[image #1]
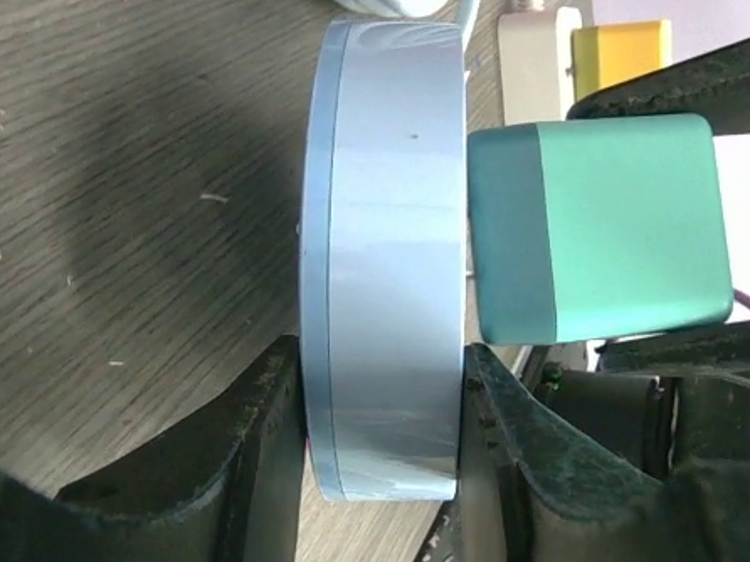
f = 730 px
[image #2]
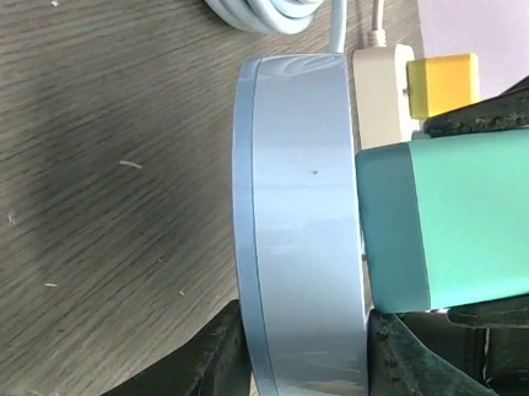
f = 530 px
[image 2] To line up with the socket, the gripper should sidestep right.
